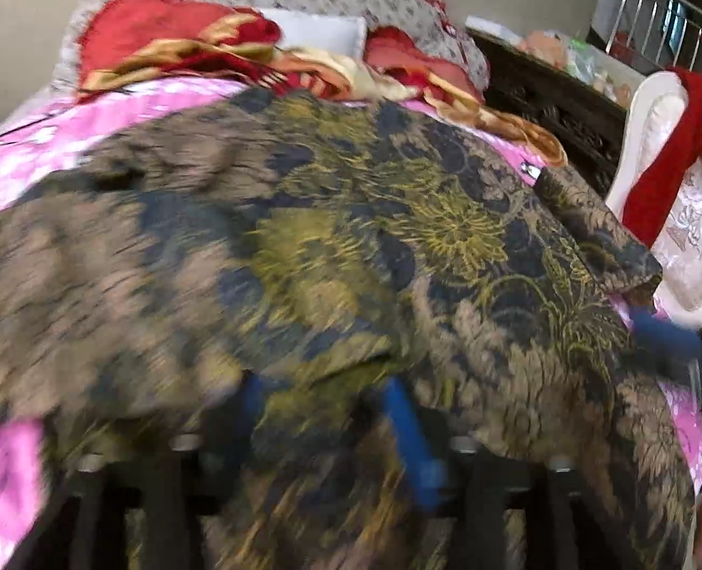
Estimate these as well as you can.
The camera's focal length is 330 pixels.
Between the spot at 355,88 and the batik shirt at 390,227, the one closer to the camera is the batik shirt at 390,227.
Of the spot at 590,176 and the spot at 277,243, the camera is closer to the spot at 277,243.
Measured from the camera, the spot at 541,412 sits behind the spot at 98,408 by 6.8 cm.
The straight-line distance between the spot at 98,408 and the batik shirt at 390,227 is 19.9 cm.
